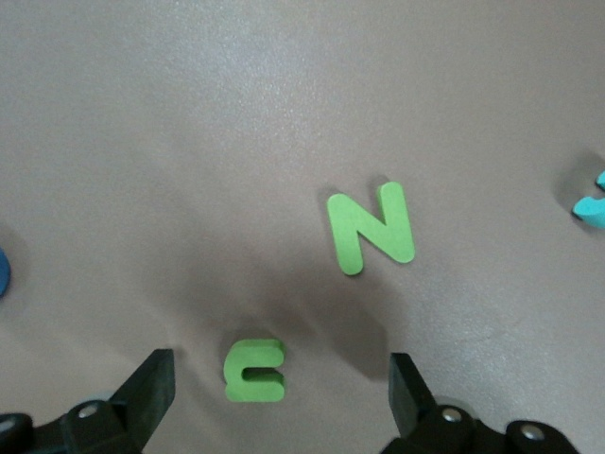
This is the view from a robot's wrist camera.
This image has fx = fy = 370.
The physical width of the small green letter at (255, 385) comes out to 2.0 cm.
